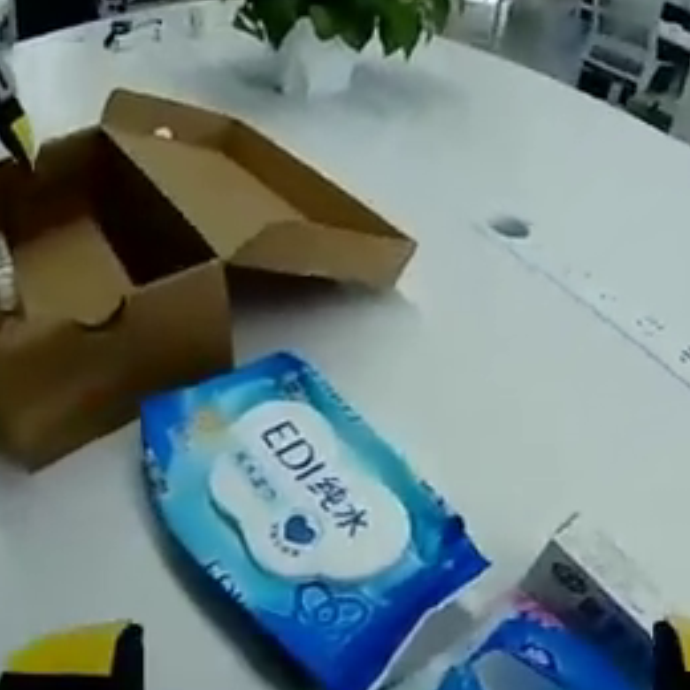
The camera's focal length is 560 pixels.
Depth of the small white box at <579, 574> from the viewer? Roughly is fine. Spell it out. twenty-three centimetres
